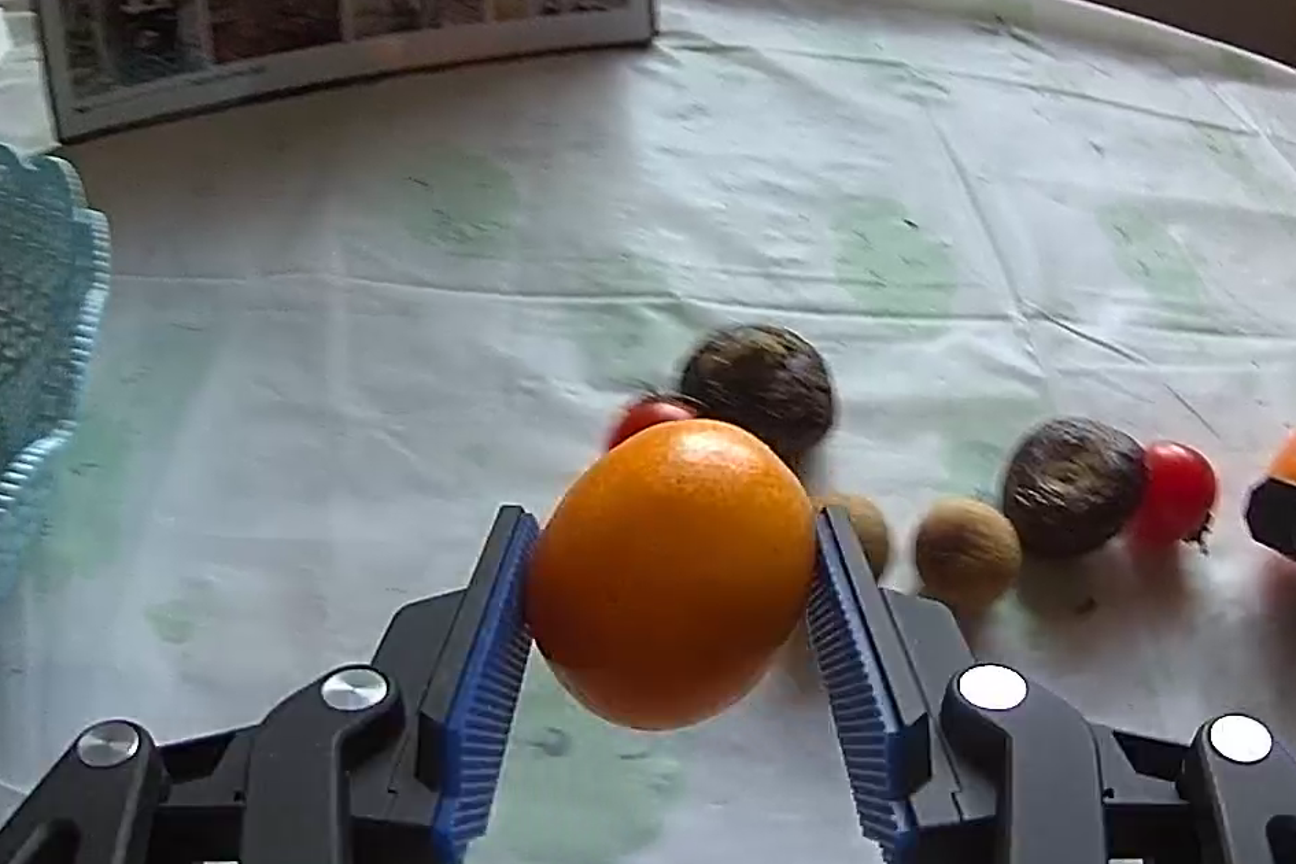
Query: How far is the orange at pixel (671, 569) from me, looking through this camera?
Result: approximately 9.9cm
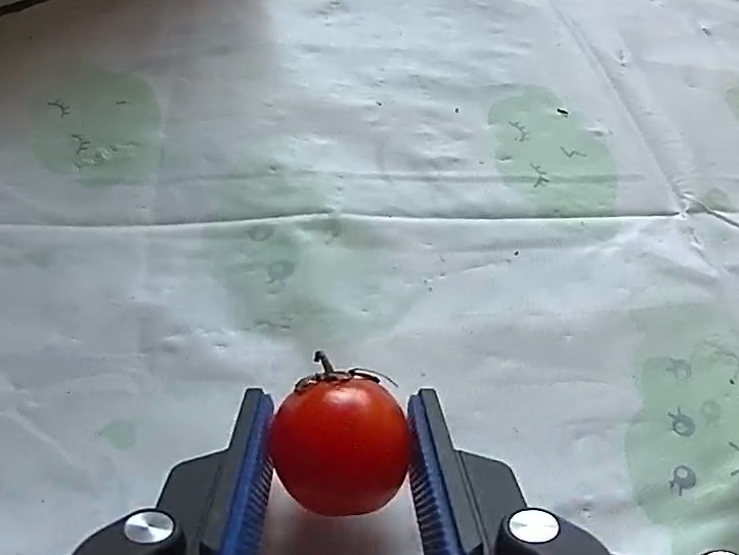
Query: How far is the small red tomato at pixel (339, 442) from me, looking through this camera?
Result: approximately 10.8cm
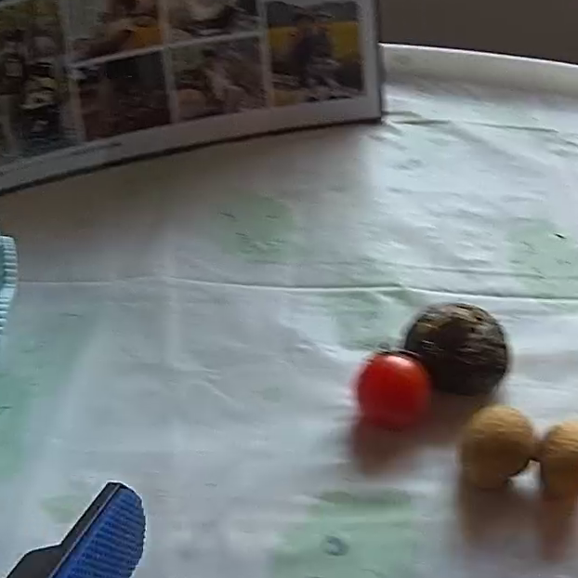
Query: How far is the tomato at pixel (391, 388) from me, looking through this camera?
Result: approximately 19.5cm
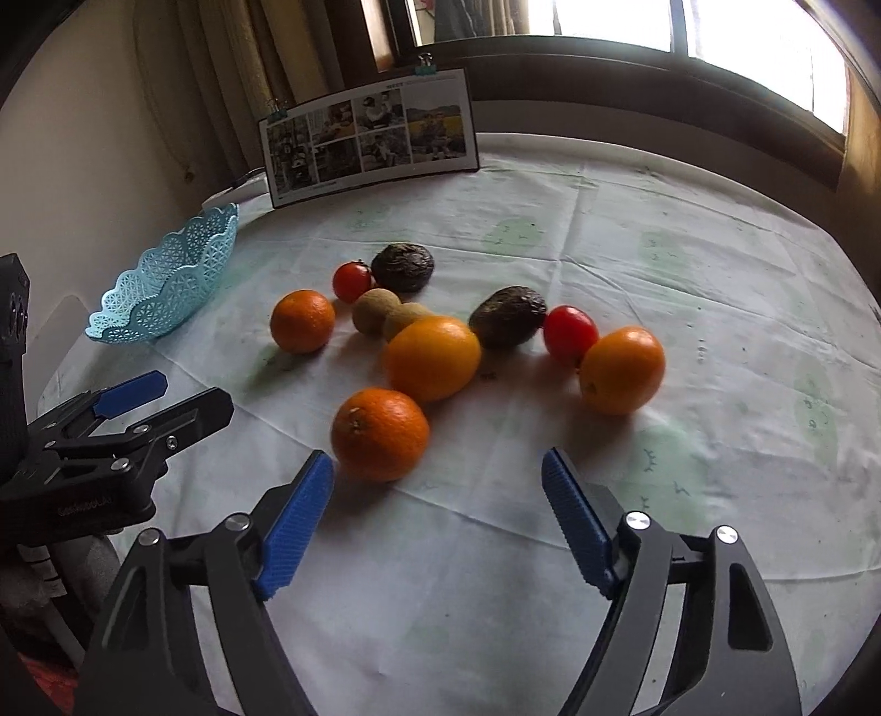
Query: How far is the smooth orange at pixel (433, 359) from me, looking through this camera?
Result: approximately 13.8cm
